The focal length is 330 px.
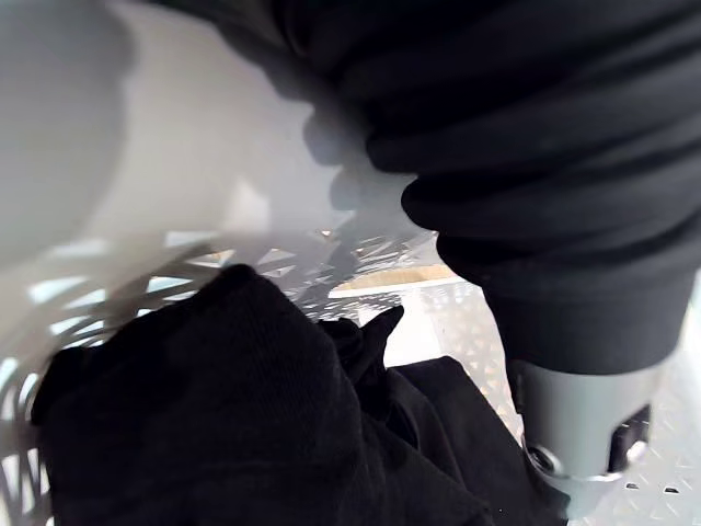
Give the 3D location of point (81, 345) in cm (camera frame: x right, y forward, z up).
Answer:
(-6.1, 7.3, -1.6)

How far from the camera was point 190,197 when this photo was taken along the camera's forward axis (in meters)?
0.06

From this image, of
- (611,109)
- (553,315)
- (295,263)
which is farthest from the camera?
(295,263)

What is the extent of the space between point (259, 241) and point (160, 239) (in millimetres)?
21

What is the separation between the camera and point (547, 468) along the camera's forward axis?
0.412 ft

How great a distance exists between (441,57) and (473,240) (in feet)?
0.11

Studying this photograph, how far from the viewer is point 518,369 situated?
0.08 meters

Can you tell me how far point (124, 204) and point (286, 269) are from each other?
0.05m

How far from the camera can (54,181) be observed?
51 mm

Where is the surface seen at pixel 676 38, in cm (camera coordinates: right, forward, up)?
(3.2, 3.2, 2.3)

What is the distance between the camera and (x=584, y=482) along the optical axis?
0.400ft

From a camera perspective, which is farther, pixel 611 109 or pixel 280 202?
pixel 280 202

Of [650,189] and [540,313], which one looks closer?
[650,189]

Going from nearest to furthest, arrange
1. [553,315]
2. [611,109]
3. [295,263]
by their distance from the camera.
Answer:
[611,109] < [553,315] < [295,263]

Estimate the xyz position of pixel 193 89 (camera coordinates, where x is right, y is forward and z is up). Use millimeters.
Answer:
(-26, 52, 29)

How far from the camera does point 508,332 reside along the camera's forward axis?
7.4 centimetres

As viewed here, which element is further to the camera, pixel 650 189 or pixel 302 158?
pixel 302 158

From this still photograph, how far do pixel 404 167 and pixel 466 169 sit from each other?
15 millimetres

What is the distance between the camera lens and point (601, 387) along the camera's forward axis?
3.13 inches

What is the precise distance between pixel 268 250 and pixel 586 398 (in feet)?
0.29

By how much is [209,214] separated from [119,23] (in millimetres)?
29

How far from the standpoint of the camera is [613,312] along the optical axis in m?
0.06

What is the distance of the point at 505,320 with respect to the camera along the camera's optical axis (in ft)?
0.24
